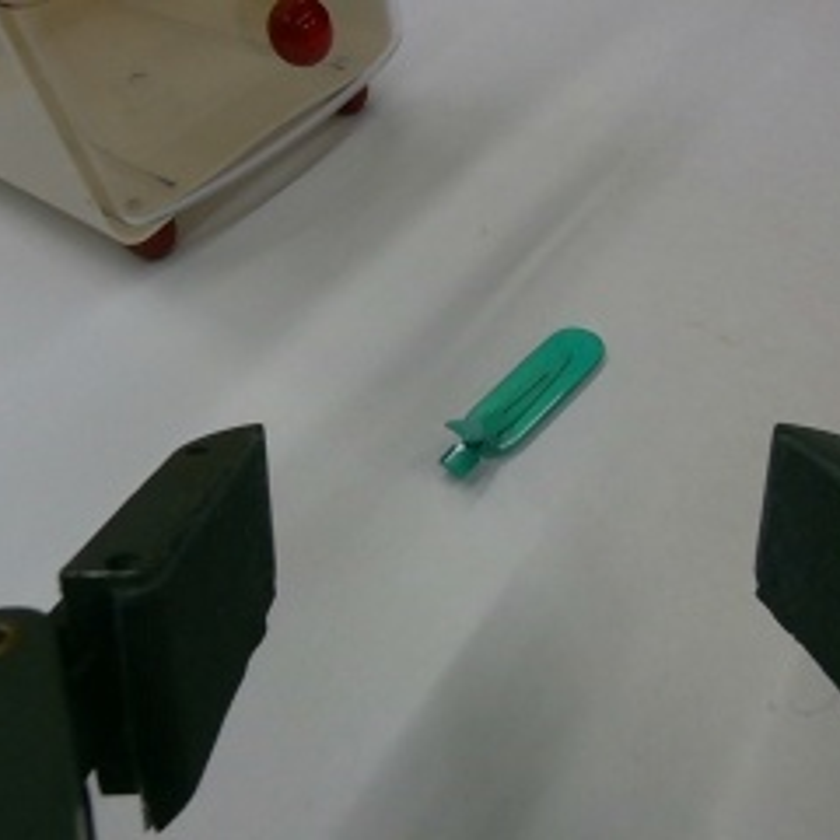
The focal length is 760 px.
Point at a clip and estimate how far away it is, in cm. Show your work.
Pixel: (523, 400)
Endpoints: (500, 378), (539, 423)
Apparent size = √((539 - 500)² + (423 - 378)²) = 60 px
Actual size ≈ 1.6 cm
Depth = focal length · actual size / apparent size = 760 · 1.6 / 60 = 20.3 cm
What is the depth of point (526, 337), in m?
0.213
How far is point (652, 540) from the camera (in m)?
0.171
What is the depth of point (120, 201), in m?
0.210
